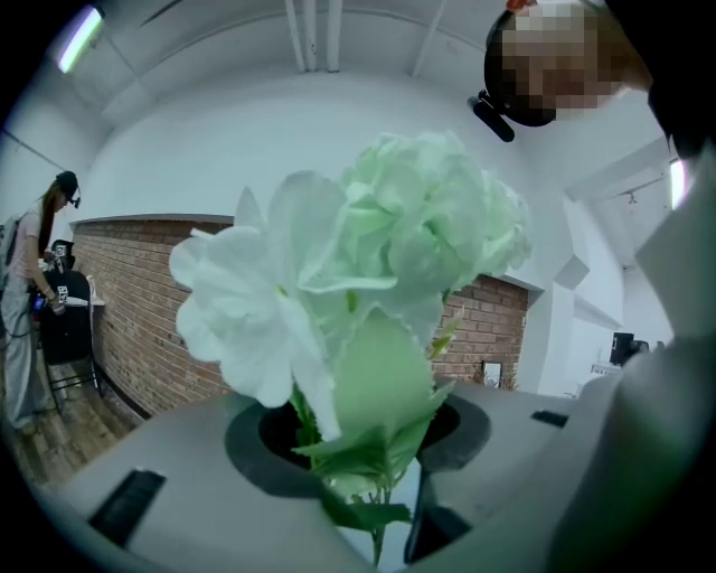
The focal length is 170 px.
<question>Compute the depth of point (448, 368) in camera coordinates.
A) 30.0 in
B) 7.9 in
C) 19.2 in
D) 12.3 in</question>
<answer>A</answer>
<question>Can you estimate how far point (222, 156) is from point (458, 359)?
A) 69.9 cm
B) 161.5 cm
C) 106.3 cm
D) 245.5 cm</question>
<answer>B</answer>
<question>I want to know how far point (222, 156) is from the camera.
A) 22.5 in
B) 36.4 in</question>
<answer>A</answer>
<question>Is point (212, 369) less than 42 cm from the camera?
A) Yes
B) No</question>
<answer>B</answer>
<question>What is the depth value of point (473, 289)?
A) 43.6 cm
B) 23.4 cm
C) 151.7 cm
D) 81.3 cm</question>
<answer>D</answer>
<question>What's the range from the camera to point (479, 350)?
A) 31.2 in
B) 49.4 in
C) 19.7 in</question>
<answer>A</answer>
